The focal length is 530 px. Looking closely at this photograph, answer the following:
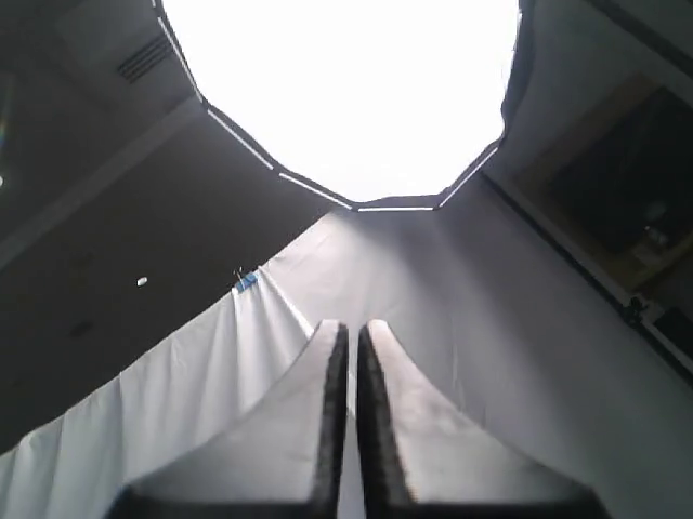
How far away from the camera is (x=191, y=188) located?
2.675m

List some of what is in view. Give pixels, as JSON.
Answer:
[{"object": "bright ceiling panel", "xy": [347, 97]}]

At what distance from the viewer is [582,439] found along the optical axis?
3.347 feet

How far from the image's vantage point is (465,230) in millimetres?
1156

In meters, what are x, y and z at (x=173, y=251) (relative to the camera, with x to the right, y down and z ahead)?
(-0.895, 0.069, 2.794)

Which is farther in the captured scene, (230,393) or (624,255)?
(624,255)

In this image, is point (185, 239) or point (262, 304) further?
point (185, 239)

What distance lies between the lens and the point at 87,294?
2783mm

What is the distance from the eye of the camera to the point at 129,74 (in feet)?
8.138

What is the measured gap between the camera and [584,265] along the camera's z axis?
1.084 m

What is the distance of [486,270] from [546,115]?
1.787 metres

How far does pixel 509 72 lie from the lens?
2.643 feet

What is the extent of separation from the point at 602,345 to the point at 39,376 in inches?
113.95

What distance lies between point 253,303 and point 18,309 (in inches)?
89.17

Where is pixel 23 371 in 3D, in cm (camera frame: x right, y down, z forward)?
(-171.7, 71.2, 287.3)

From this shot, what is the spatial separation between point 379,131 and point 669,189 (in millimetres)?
2424

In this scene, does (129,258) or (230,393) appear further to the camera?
(129,258)

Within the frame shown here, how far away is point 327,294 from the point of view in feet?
3.543
